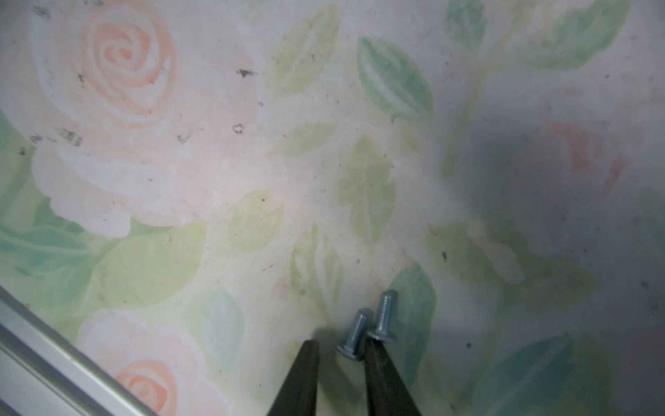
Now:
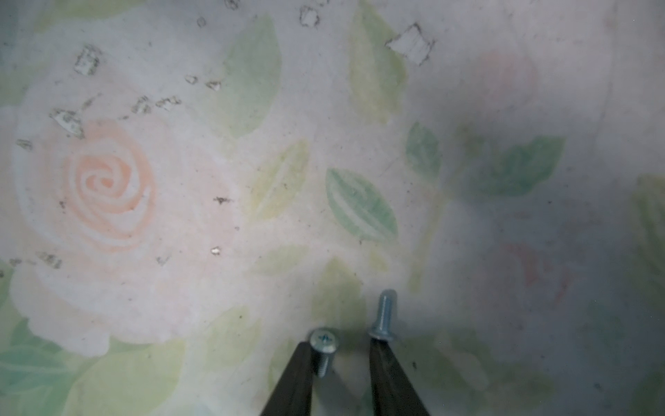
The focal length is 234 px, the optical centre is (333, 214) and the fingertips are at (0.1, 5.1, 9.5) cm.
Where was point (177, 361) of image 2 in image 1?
[199, 245]
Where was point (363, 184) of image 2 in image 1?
[398, 55]
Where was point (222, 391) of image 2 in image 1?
[243, 277]
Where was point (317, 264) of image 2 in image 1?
[344, 144]
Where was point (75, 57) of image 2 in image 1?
out of view
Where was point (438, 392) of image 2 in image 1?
[469, 284]
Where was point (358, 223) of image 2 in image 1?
[391, 98]
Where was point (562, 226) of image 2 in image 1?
[619, 105]
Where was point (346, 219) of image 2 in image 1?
[377, 94]
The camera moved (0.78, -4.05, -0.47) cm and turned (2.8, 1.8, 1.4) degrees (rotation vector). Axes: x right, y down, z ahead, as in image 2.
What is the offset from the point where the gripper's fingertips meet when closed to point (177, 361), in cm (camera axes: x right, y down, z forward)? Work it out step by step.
In image 1: (199, 245)
Lens distortion: small, but non-square pixels can throw off triangulation
Depth by eye ≈ 10.0 cm
Right of the camera ≈ -6.7 cm
Down from the camera ≈ 5.9 cm
Offset = (right, down, depth) - fingertips = (-6.7, 5.9, 10.0) - (0.1, 5.1, 9.5) = (-6.8, 0.8, 0.5) cm
Between the fingers? no
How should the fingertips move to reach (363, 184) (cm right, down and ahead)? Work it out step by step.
In image 1: (398, 55)
Lens distortion: small
Corrected for the turn = (398, 55) rotated by (-2.8, -1.8, -1.4) degrees = (385, 71)
Shift in y = 71 - 184 = -113 px
Pixels from centre = 71 - 214 = -143 px
Depth = (focal length × move down - pixels from centre × move ahead) / shift = (234 × (-4.05) - (-143) × (-0.47)) / (-113) = (-947.7 - 67.21) / (-113) = -1014.91 / (-113) = 9.0 cm
Right of the camera = (x - centre x) × depth / focal length = (363 - 333) × 9.0 / 234 = 1.2 cm
Down from the camera = (y - centre y) × depth / focal length = (184 - 214) × 9.0 / 234 = -1.2 cm
Offset = (right, down, depth) - fingertips = (1.2, -1.2, 9.0) - (0.1, 5.1, 9.5) = (1.1, -6.3, -0.5) cm
Between the fingers? no
